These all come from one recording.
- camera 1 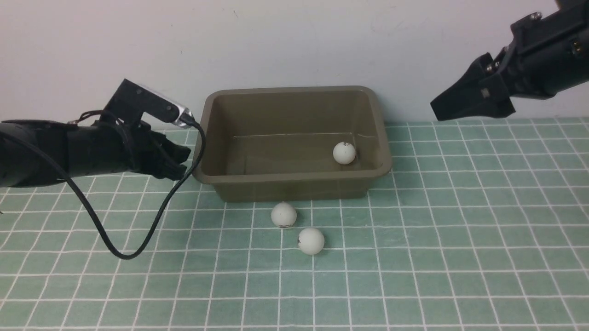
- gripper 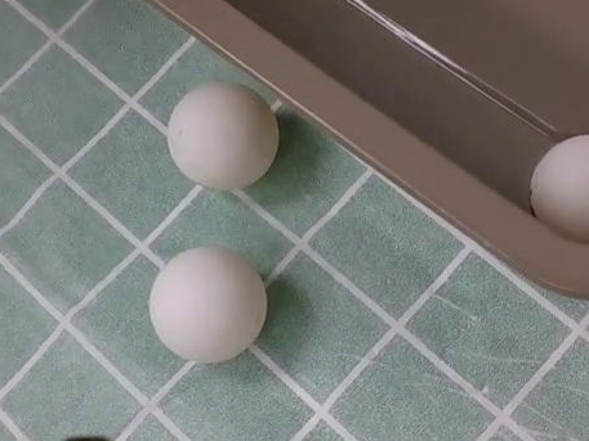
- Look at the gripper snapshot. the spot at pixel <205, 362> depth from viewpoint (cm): 41.8
